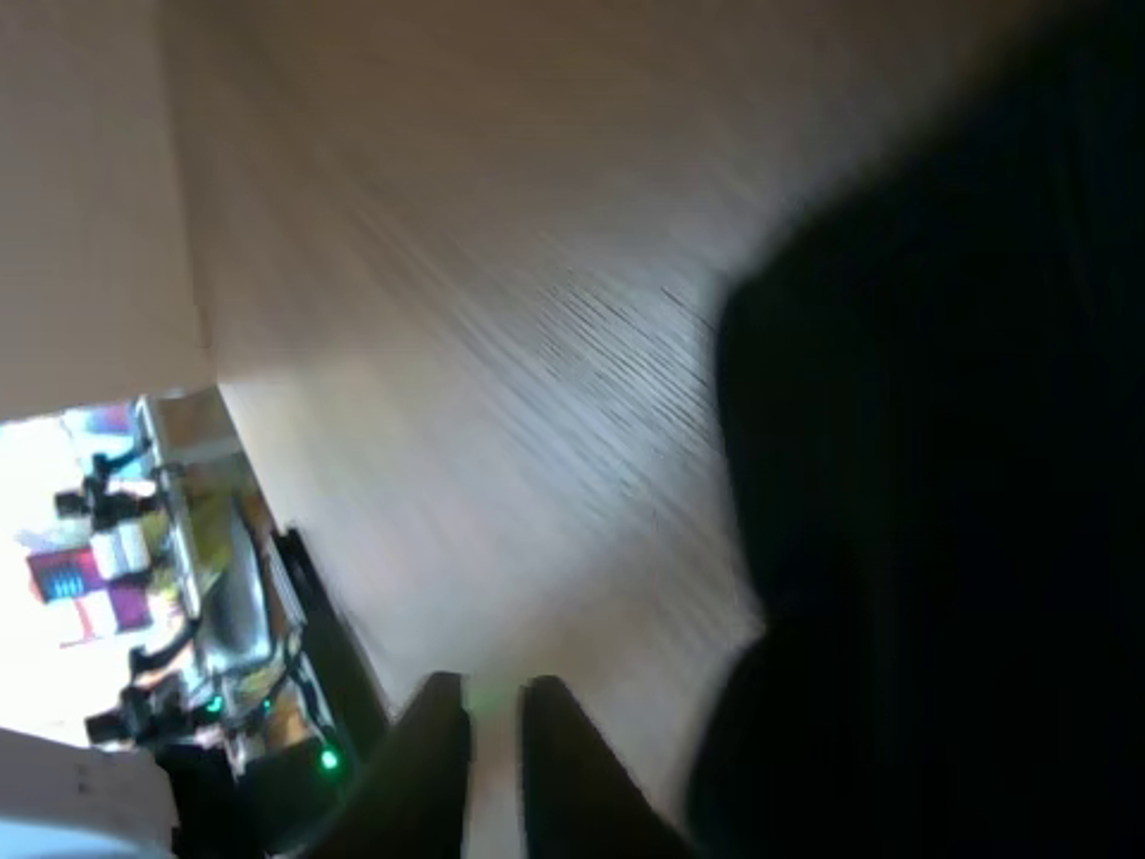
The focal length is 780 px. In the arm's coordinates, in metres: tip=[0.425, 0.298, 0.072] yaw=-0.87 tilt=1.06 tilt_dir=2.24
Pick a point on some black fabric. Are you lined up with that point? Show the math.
Black fabric: pixel (988, 342)
Where the gripper would land if lowered straight down: (892, 550)
Offset right in the image ≈ 0.007 m
Offset up in the image ≈ 0.038 m
Image right, in the arm's axes = (cos(yaw), sin(yaw)) = (cos(-0.87), sin(-0.87)) = (0.645, -0.764)
Image up, in the arm's axes = (-sin(yaw), cos(yaw)) = (0.764, 0.645)
Move = offset right · image right + offset up · image up = 0.007 · (0.645, -0.764) + 0.038 · (0.764, 0.645) = (0.034, 0.019) m
Target = tip + move = (0.425, 0.298) + (0.034, 0.019) = (0.459, 0.317) m
Distance to move = √(0.034² + 0.019²) = 0.039 m
Lined up (within 0.02 m)? 0.039 ≥ 0.02, so no
